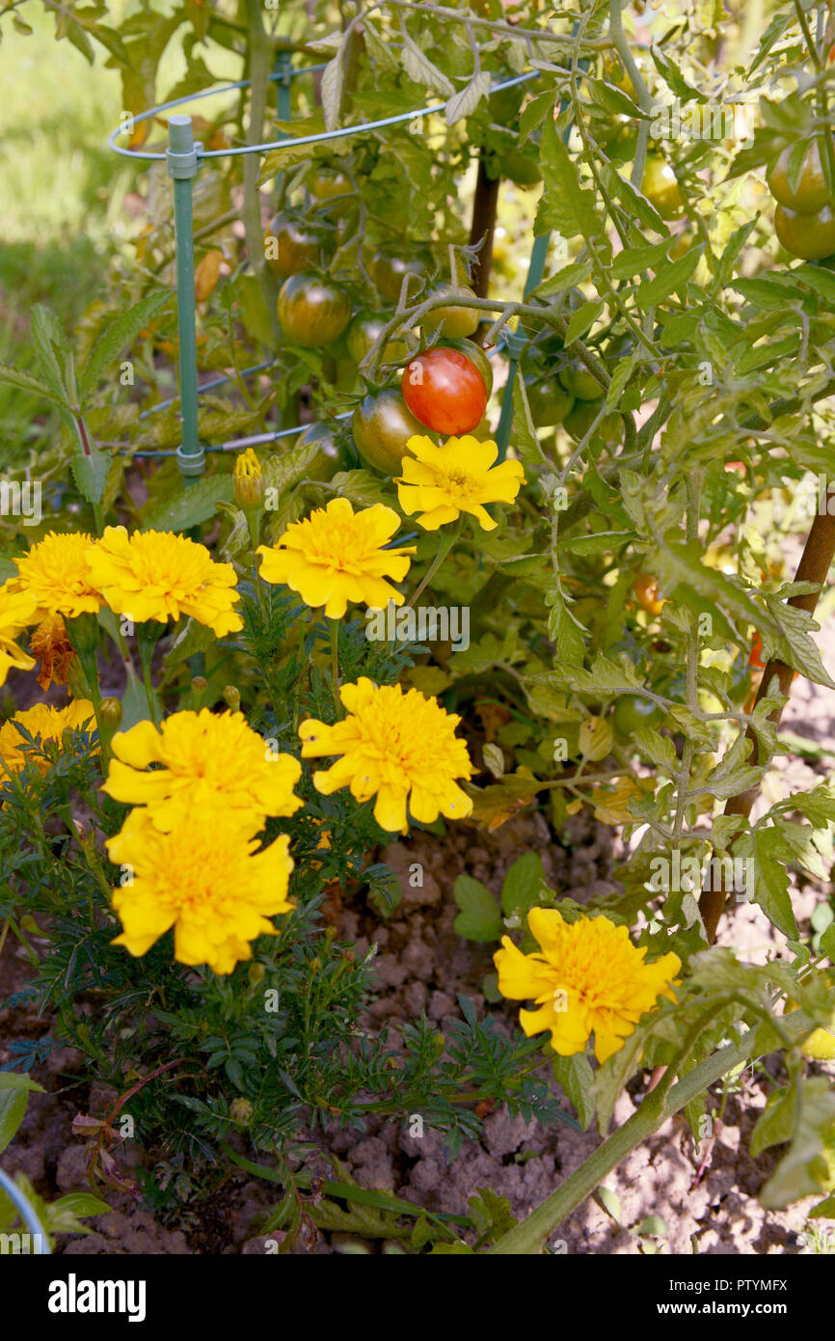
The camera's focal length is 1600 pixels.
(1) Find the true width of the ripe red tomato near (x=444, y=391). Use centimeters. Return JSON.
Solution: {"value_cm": 4.4}
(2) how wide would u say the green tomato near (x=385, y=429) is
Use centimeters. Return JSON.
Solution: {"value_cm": 4.3}
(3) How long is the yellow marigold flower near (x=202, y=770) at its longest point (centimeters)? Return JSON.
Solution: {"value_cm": 7.4}
